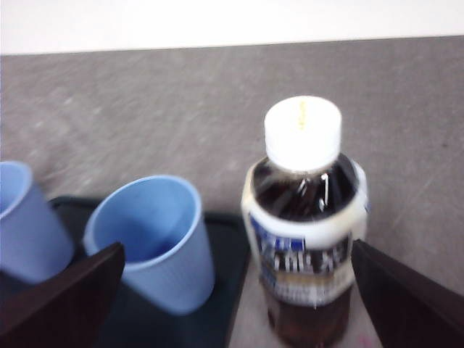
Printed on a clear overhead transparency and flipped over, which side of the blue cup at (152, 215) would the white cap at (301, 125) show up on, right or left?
Left.
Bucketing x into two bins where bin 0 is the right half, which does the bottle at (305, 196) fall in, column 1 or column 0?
Column 0.
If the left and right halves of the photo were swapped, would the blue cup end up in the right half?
Yes.
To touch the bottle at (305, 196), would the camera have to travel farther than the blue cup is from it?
No.
